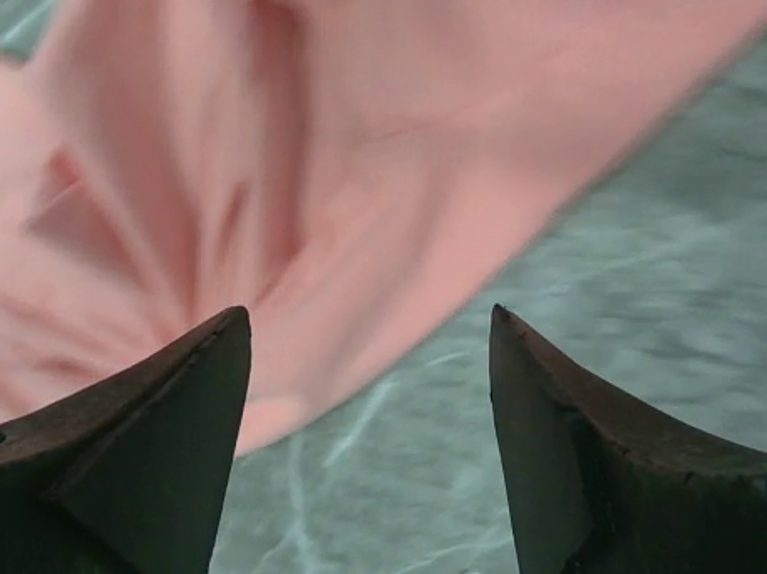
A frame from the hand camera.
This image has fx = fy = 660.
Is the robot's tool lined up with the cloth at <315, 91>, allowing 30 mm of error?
no
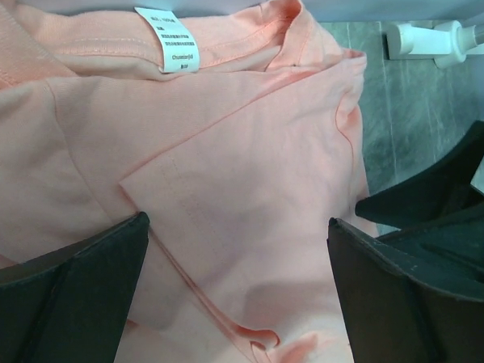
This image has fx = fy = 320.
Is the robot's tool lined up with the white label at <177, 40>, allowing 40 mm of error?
no
